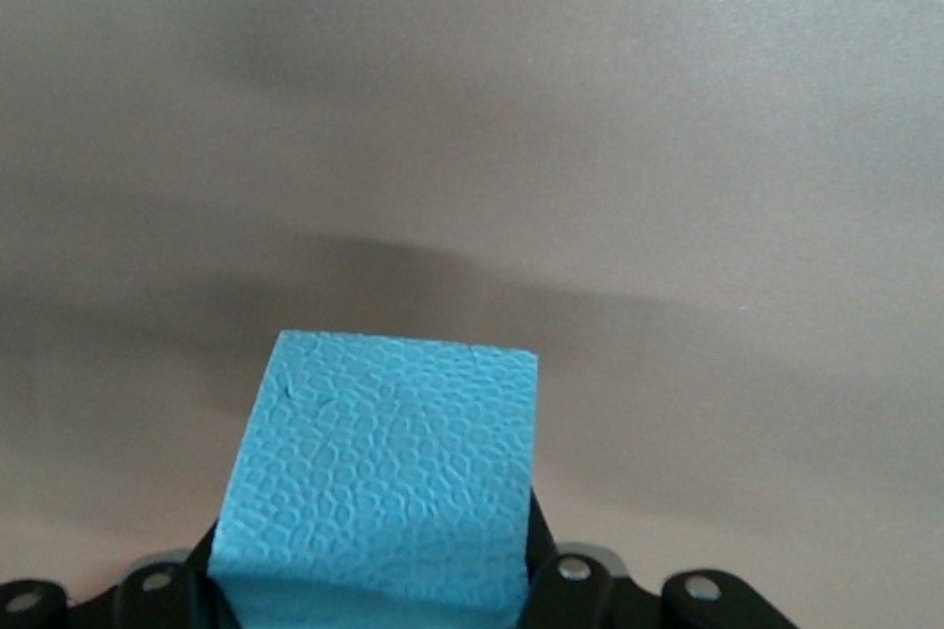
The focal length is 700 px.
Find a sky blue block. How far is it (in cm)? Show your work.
Position in the image: (369, 542)
Opposite edges: (224, 501), (526, 517)
Apparent span = sqrt((526 - 224)^2 + (517 - 501)^2) = 302 px
Actual span ≈ 5.4 cm
Depth = focal length * actual span / apparent span = 700 * 5.4 / 302 = 12.5 cm
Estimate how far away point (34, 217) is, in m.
0.252
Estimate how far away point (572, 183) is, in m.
0.210
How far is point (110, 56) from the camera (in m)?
0.222
